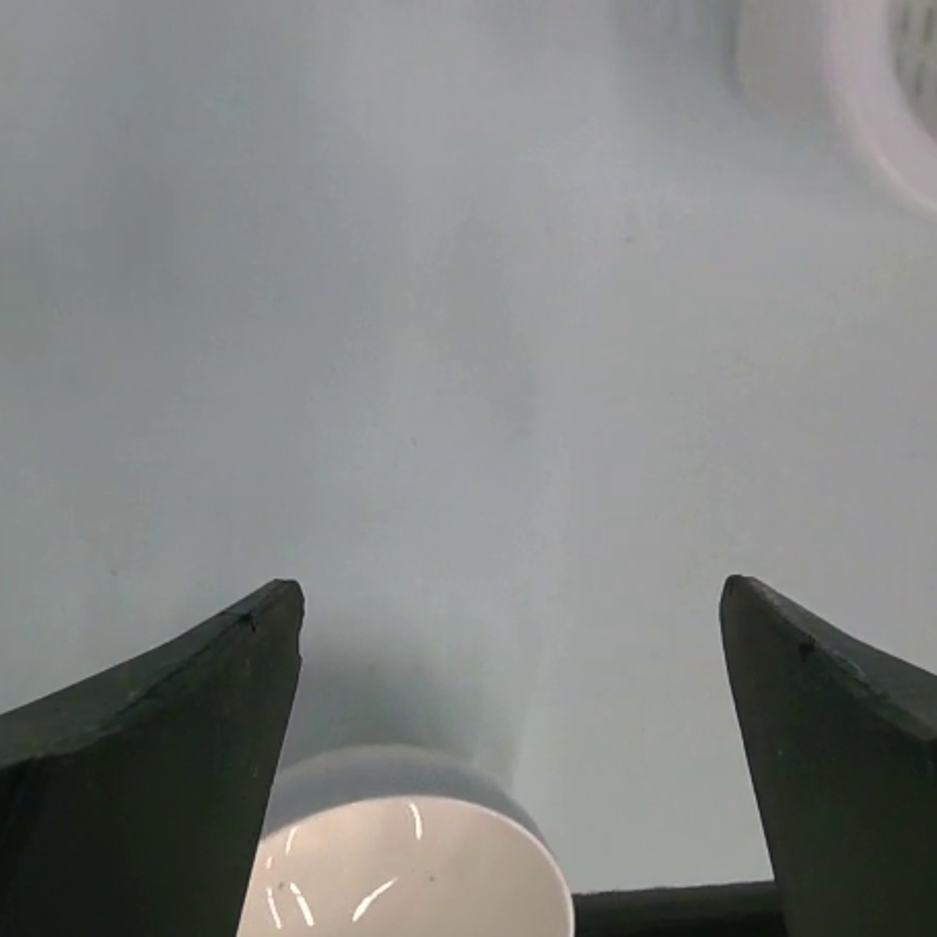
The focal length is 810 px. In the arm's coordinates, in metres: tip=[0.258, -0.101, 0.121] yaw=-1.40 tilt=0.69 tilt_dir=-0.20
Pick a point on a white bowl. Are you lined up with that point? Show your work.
White bowl: at (400, 874)
Where the gripper would land if it went straight down: (414, 477)
Error right in the picture ~ -0.010 m
Error up in the picture ~ -0.146 m
Picture right, in the arm's axes = (cos(yaw), sin(yaw)) = (cos(-1.40), sin(-1.40)) = (0.170, -0.985)
Picture up, in the arm's axes = (-sin(yaw), cos(yaw)) = (0.985, 0.170)
Move = error right * picture right + error up * picture up = -0.010 * (0.170, -0.985) + (-0.146) * (0.985, 0.170) = (-0.146, -0.015) m
Goal = tip + move = (0.258, -0.101) + (-0.146, -0.015) = (0.112, -0.116) m
Length of the move = sqrt((-0.146)**2 + (-0.015)**2) = 0.147 m
Lined up (within 0.02 m)? 0.147 >= 0.02, so no
